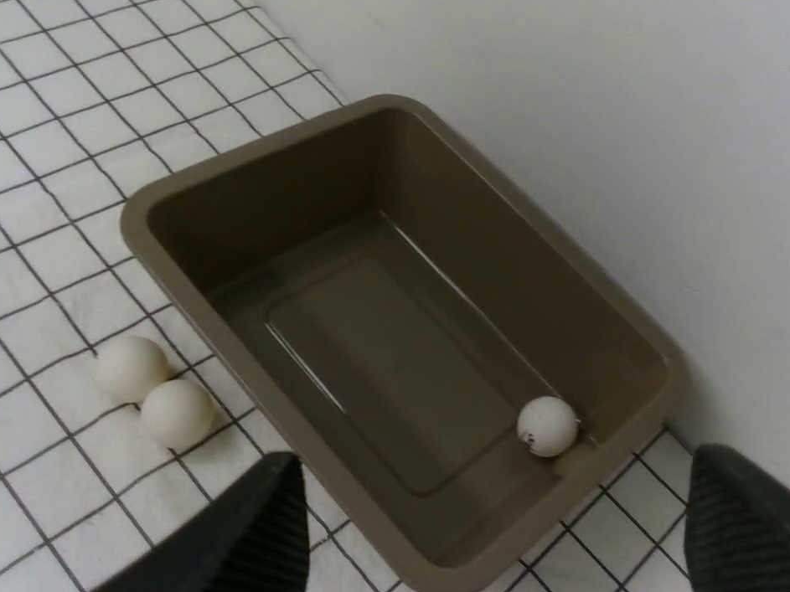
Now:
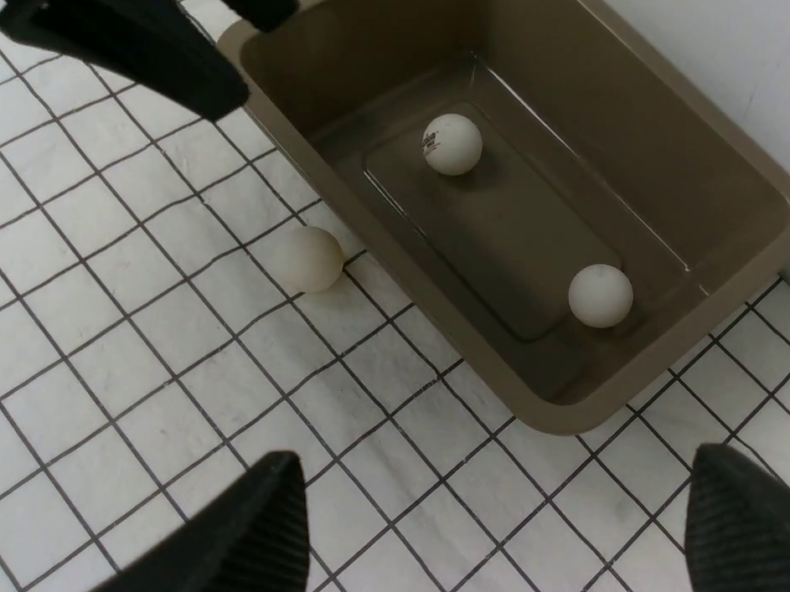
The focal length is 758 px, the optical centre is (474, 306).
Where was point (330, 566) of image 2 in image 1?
out of view
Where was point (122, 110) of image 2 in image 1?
[22, 261]
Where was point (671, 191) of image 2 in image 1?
[561, 346]
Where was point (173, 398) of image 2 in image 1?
[44, 565]
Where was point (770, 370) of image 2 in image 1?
[656, 520]
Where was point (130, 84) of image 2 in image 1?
[33, 236]
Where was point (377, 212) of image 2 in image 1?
[276, 364]
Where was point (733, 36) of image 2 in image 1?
[610, 210]
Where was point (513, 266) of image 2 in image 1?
[410, 418]
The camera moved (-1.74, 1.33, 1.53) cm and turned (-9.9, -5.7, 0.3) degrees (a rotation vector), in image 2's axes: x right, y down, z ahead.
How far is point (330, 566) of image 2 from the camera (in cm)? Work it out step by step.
In image 1: out of view, so can't triangulate
Depth ~ 40.6 cm
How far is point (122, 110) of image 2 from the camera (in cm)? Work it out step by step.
In image 1: (22, 261)
Lens distortion: small
With the camera's turn undone = (22, 261) rotated by (9.9, 5.7, -0.3) degrees = (109, 135)
Disparity in y = 135 - 110 = 25 px
Pixels from centre = 135 - 306 = -171 px
Depth = (focal length * move down - pixels from centre * move ahead) / disparity = (758 * 1.33 - (-171) * 1.53) / 25 = (1008.14 - (-261.63)) / 25 = 1269.77 / 25 = 50.8 cm
